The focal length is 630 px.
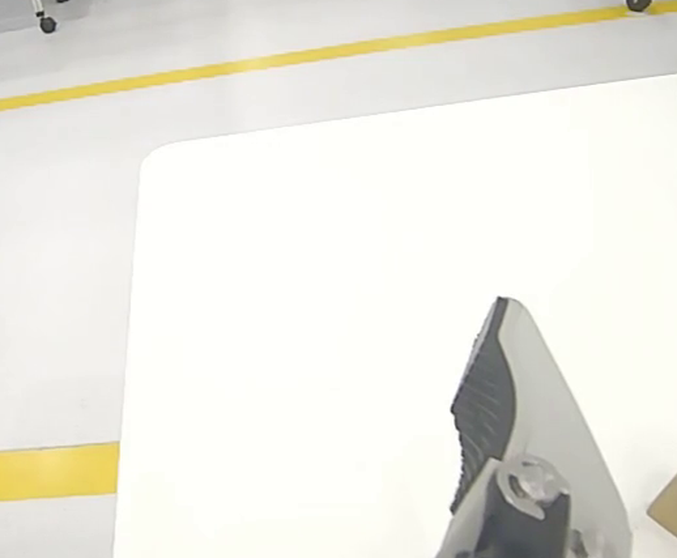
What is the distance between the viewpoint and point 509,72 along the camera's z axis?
6.804 ft

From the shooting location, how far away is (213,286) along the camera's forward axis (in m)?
0.387

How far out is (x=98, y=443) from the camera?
113.8 centimetres

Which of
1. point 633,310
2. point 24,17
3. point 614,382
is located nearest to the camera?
point 614,382

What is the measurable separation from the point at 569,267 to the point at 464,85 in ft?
5.769

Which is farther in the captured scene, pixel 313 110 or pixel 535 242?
pixel 313 110

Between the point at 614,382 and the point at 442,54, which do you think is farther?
the point at 442,54

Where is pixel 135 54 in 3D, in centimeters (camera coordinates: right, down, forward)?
(-77.0, -87.4, 230.5)

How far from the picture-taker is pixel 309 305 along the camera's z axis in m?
0.379

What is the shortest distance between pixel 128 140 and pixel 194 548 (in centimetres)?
178.6

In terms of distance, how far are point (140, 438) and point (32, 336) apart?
1173 millimetres

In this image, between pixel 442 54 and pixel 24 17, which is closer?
pixel 442 54

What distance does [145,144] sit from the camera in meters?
1.860

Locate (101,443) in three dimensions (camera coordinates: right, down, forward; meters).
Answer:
(-0.447, 0.319, 1.138)

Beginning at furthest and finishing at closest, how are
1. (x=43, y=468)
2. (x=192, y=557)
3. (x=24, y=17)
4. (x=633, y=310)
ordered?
(x=24, y=17) → (x=43, y=468) → (x=633, y=310) → (x=192, y=557)

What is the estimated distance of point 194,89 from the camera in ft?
6.818

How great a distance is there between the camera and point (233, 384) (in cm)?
34.0

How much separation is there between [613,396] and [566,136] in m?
0.220

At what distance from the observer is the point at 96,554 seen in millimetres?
997

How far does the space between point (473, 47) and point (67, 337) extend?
1627 mm

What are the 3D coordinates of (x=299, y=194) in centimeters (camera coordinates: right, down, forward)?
(-2.7, -6.0, 44.8)

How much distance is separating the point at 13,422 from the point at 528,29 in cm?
203.5

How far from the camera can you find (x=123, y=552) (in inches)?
10.85
